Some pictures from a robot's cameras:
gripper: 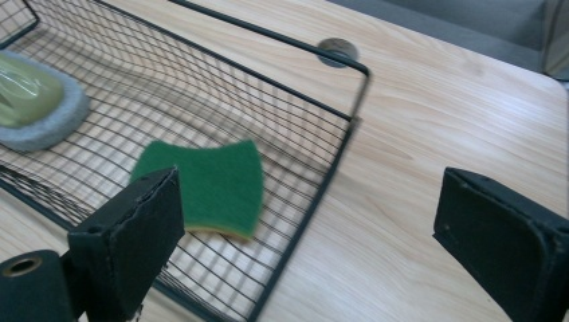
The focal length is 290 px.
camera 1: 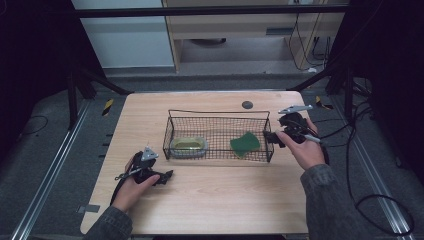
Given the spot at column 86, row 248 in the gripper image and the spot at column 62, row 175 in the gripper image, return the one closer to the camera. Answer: the spot at column 86, row 248 in the gripper image
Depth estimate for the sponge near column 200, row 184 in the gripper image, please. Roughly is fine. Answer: around 0.24 metres
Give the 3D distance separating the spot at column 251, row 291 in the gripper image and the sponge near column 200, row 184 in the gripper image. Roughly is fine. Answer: around 0.09 metres
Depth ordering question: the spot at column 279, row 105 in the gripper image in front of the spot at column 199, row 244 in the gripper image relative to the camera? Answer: nope
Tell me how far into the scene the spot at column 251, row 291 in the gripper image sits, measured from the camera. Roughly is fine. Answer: around 0.21 metres
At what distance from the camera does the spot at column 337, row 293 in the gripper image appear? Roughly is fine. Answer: around 0.21 metres
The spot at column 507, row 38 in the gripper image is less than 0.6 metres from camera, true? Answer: nope
